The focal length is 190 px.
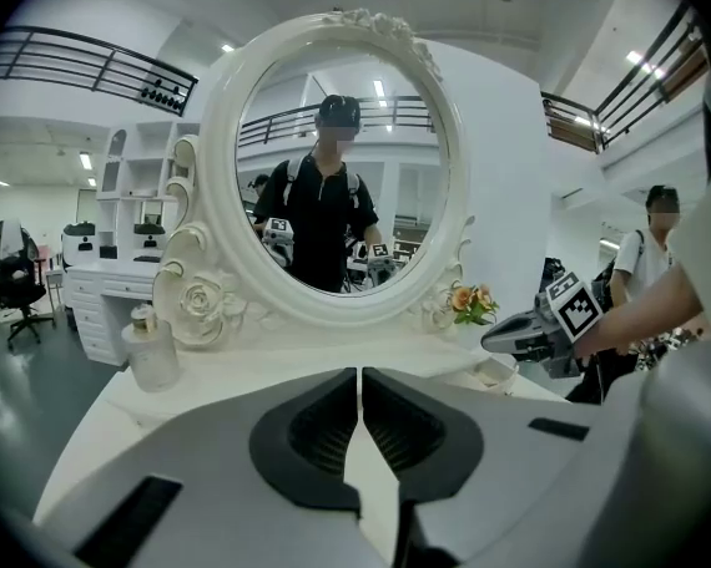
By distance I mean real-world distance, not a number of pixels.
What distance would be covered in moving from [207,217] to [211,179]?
0.052 meters

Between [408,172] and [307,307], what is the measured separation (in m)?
2.752

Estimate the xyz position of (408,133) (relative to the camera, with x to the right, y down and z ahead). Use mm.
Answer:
(768, -2183, 2232)

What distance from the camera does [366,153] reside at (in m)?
2.411

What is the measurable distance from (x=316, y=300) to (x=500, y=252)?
0.560 metres

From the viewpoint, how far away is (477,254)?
1.519ft

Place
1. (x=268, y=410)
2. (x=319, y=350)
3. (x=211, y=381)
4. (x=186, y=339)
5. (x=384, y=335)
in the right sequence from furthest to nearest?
(x=384, y=335) > (x=319, y=350) > (x=186, y=339) > (x=211, y=381) > (x=268, y=410)

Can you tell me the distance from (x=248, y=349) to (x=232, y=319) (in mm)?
62

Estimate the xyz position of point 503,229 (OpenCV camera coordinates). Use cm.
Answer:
(45.6, -16.5, 48.0)

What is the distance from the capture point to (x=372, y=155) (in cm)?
240.2

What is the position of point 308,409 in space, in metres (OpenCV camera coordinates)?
(-0.018, 0.049, 0.065)

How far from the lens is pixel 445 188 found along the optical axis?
1.350 ft

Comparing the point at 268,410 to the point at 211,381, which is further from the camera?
the point at 211,381

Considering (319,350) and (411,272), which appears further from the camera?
(411,272)

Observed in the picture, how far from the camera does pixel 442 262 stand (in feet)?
1.348

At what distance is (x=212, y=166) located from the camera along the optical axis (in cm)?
19.4

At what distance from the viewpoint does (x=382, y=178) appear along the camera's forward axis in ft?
8.097

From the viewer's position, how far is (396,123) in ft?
7.387

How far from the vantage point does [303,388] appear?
8.2 centimetres

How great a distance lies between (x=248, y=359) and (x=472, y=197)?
617 millimetres

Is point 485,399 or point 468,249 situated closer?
point 485,399

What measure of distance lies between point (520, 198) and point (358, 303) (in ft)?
2.161

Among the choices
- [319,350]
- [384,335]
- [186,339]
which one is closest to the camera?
[186,339]
